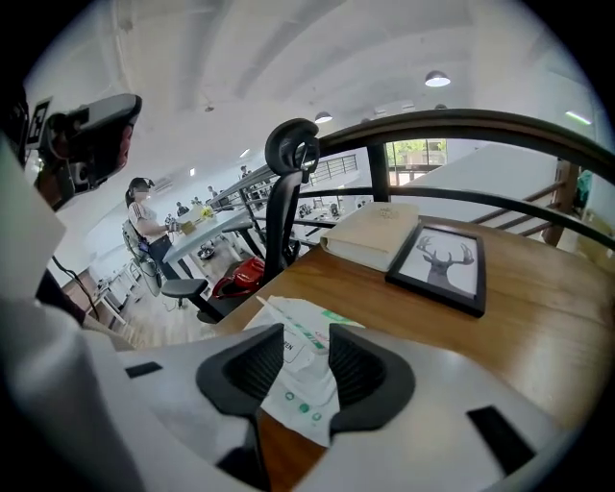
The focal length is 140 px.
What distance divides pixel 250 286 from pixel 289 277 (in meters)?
0.55

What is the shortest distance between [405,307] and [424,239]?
0.535 feet

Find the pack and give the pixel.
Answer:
[303, 380]

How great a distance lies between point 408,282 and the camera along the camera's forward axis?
186mm

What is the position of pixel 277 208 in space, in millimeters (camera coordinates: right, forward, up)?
(-71, 323, 98)

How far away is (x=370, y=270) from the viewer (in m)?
0.25

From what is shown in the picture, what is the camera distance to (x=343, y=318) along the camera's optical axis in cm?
18.6

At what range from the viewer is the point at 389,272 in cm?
21.1

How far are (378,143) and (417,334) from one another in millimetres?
504

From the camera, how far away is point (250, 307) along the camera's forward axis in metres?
0.25

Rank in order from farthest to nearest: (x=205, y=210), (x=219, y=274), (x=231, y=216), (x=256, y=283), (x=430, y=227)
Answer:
(x=219, y=274), (x=205, y=210), (x=231, y=216), (x=256, y=283), (x=430, y=227)

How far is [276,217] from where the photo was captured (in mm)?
331

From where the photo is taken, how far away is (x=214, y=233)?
3.429ft

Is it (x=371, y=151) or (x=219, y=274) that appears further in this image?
(x=219, y=274)

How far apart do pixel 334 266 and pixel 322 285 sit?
5.3 centimetres

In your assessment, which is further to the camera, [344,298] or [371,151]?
[371,151]

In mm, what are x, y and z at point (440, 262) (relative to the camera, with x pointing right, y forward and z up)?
(220, 192, -20)

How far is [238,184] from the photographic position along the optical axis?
1279mm
